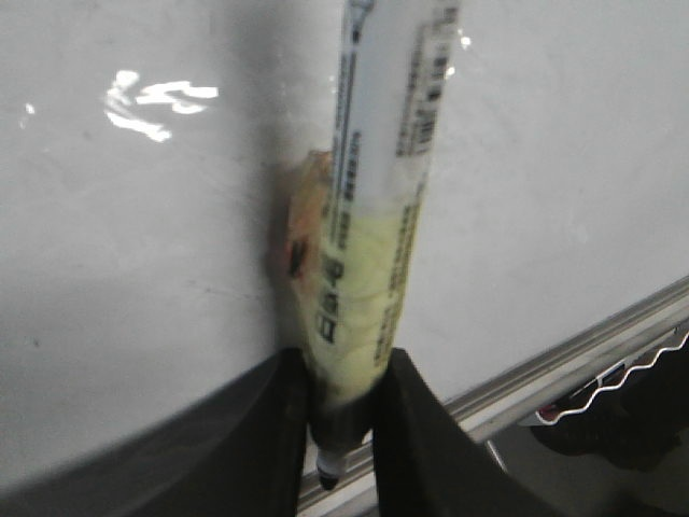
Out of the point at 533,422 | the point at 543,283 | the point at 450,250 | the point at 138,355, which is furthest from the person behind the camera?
the point at 533,422

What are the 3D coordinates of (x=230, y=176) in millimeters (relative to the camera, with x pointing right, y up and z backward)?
(-20, 11, -92)

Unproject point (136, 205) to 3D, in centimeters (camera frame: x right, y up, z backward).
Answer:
(-3.4, 0.5, -8.6)

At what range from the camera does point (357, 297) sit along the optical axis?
82 millimetres

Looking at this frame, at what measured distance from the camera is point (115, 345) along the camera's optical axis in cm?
9.2

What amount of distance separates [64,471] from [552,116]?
12.9 cm

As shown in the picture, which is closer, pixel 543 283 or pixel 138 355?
pixel 138 355

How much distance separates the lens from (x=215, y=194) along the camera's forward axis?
3.62 inches

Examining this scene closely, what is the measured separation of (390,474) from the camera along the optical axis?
89 mm

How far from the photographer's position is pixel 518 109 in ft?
0.40

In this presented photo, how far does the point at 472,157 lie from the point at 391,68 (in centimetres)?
6.2

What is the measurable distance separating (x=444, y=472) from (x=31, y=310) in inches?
2.60

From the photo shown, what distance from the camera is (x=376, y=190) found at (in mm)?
72

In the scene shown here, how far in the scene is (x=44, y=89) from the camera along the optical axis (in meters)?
0.07

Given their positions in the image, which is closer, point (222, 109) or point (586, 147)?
point (222, 109)

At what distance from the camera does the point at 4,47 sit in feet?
0.23

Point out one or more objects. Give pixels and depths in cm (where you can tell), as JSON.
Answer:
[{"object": "white wire rack", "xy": [614, 388]}, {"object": "board", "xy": [129, 269], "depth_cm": 8.9}, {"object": "marker", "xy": [378, 193], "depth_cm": 7.3}]

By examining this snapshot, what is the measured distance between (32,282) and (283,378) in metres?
0.04
